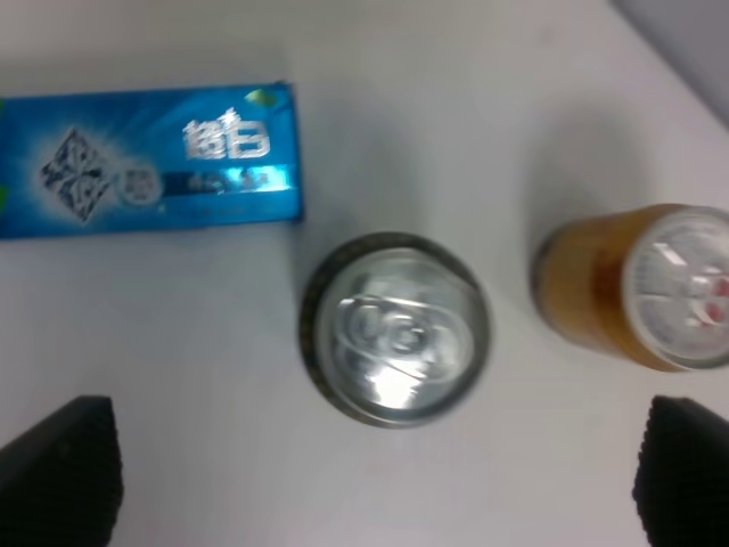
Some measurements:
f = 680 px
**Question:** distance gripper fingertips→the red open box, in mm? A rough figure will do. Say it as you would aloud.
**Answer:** not visible

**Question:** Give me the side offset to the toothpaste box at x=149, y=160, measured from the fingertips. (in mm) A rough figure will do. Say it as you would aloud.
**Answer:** left eighty-six millimetres

